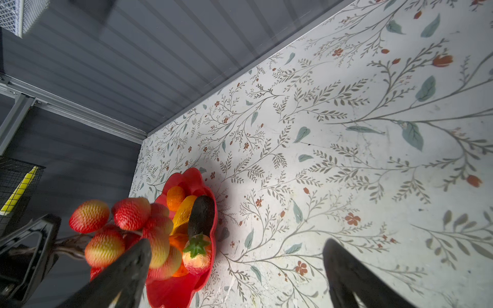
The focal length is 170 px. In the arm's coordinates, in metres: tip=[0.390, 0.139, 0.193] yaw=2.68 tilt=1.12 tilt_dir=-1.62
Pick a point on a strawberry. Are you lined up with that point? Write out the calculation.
Strawberry: at (195, 256)
Going straight down, the gripper lands at: (327, 248)
Offset right in the image ≈ -0.178 m
Offset up in the image ≈ -0.007 m
Image right, in the arm's axes = (cos(yaw), sin(yaw)) = (cos(2.68), sin(2.68)) = (-0.895, 0.445)
Image up, in the arm's axes = (-sin(yaw), cos(yaw)) = (-0.445, -0.895)
Move = offset right × image right + offset up × image up = -0.178 × (-0.895, 0.445) + (-0.007) × (-0.445, -0.895) = (0.162, -0.073) m
Goal = tip + move = (0.390, 0.139) + (0.162, -0.073) = (0.552, 0.066) m
Distance to move = √(0.162² + (-0.073)²) = 0.178 m
Lined up (within 0.02 m)? 0.178 ≥ 0.02, so no
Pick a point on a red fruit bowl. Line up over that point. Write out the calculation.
Red fruit bowl: at (183, 288)
Going straight down, the gripper lands at: (327, 248)
Offset right in the image ≈ -0.258 m
Offset up in the image ≈ -0.056 m
Image right, in the arm's axes = (cos(yaw), sin(yaw)) = (cos(2.68), sin(2.68)) = (-0.895, 0.445)
Image up, in the arm's axes = (-sin(yaw), cos(yaw)) = (-0.445, -0.895)
Move = offset right × image right + offset up × image up = -0.258 × (-0.895, 0.445) + (-0.056) × (-0.445, -0.895) = (0.256, -0.065) m
Goal = tip + move = (0.390, 0.139) + (0.256, -0.065) = (0.646, 0.074) m
Distance to move = √(0.256² + (-0.065)²) = 0.264 m
Lined up before moving (within 0.02 m)? 0.264 ≥ 0.02, so no
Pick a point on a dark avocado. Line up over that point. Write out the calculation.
Dark avocado: at (201, 214)
Going straight down, the gripper lands at: (327, 248)
Offset right in the image ≈ -0.198 m
Offset up in the image ≈ 0.056 m
Image right, in the arm's axes = (cos(yaw), sin(yaw)) = (cos(2.68), sin(2.68)) = (-0.895, 0.445)
Image up, in the arm's axes = (-sin(yaw), cos(yaw)) = (-0.445, -0.895)
Move = offset right × image right + offset up × image up = -0.198 × (-0.895, 0.445) + 0.056 × (-0.445, -0.895) = (0.152, -0.138) m
Goal = tip + move = (0.390, 0.139) + (0.152, -0.138) = (0.542, 0.001) m
Distance to move = √(0.152² + (-0.138)²) = 0.205 m
Lined up before moving (within 0.02 m)? 0.205 ≥ 0.02, so no
